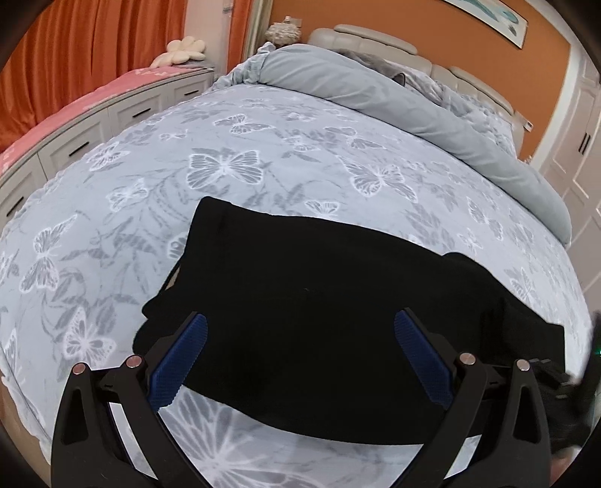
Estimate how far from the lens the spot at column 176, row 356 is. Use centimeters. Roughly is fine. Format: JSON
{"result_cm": 8}
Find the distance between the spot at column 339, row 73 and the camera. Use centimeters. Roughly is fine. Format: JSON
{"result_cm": 71}
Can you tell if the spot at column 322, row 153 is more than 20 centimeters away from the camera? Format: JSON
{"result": true}
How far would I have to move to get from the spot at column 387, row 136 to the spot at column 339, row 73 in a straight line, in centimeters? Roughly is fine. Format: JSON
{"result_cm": 38}
